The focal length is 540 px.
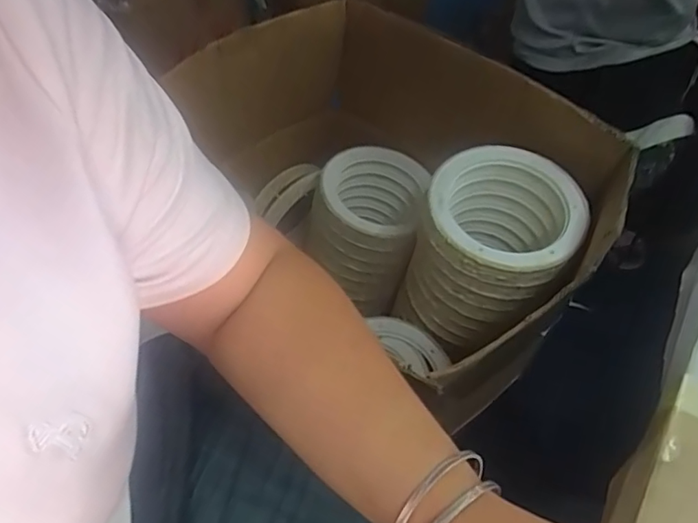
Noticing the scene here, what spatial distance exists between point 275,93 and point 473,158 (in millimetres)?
355

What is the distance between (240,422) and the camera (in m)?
0.412

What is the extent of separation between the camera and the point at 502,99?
757 millimetres

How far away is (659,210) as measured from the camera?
752 mm

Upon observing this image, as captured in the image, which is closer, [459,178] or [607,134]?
[607,134]

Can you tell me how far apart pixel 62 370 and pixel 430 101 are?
80.0 centimetres

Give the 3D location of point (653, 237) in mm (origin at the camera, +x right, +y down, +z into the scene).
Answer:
(441, -34, 776)

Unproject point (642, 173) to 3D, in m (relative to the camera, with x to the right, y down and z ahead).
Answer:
(0.407, -0.122, 0.744)

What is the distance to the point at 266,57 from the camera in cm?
79.5

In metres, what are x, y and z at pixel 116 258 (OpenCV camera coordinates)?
(-0.083, -0.001, 0.192)

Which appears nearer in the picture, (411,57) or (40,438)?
(40,438)

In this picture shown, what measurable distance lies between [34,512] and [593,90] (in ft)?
2.913

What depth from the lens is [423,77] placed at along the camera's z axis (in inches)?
33.30

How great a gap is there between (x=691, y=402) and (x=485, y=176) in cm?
45.6

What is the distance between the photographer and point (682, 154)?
0.751 metres

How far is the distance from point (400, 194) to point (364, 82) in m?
0.212

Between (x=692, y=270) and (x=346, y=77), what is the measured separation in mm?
657

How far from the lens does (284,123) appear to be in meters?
0.931

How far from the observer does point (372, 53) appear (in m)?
0.870

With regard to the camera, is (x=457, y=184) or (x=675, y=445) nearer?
(x=675, y=445)

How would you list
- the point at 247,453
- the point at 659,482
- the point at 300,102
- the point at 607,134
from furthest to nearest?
the point at 300,102, the point at 607,134, the point at 247,453, the point at 659,482

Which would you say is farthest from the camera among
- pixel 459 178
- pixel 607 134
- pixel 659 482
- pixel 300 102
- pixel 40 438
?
pixel 300 102

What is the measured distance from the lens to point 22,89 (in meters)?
0.162
